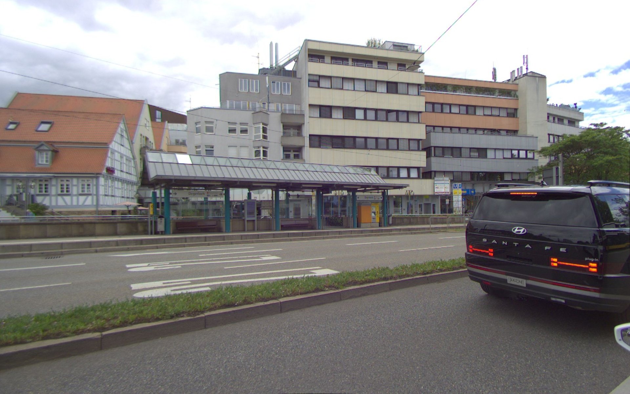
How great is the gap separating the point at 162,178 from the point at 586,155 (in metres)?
56.6

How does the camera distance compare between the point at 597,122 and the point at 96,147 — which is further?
the point at 597,122

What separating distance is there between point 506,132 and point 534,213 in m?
59.3

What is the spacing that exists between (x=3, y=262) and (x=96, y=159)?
24.3m

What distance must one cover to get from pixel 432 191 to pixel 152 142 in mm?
44691

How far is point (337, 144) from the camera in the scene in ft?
142

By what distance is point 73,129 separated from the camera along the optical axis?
1284 inches

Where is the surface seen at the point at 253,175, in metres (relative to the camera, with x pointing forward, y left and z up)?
(22.04, 4.34, 1.54)

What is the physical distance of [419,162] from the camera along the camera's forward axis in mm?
45867

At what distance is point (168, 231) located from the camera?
18.3 metres

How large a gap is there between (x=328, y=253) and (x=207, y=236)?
9.25 m

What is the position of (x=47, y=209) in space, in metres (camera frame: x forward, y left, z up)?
(26.84, 22.39, -0.79)

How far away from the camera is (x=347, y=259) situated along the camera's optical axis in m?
8.88

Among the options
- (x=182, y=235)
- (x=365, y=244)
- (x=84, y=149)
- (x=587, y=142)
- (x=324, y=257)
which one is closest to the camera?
(x=324, y=257)

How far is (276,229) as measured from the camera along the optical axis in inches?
862

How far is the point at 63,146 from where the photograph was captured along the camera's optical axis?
3063 centimetres

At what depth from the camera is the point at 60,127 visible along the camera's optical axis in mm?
32345

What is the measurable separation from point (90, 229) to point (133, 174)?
26094 mm

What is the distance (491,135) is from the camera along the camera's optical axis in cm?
5450

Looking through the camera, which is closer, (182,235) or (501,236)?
(501,236)

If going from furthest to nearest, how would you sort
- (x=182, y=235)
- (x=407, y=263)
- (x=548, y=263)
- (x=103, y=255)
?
(x=182, y=235), (x=103, y=255), (x=407, y=263), (x=548, y=263)

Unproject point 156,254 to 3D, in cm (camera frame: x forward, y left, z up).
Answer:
(1084, 541, -179)

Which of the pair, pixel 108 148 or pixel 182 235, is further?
pixel 108 148
